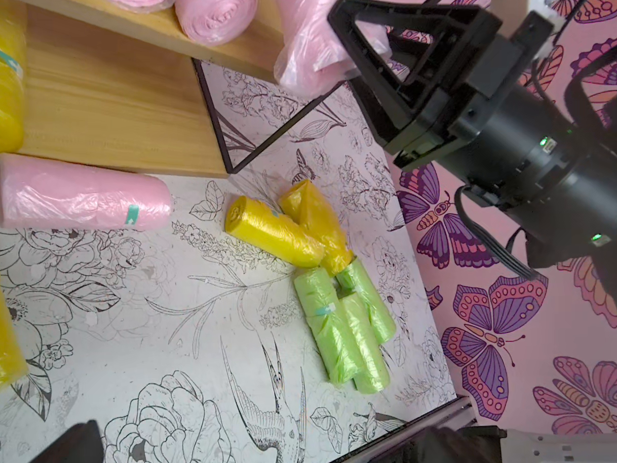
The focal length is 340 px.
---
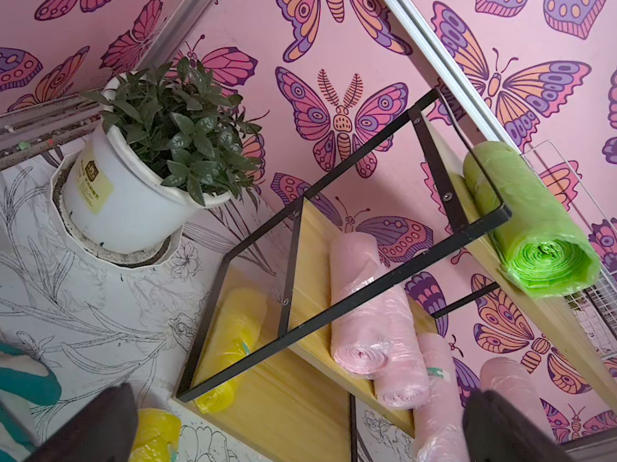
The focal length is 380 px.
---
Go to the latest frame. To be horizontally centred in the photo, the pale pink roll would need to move left.
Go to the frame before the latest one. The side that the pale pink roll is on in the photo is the left.
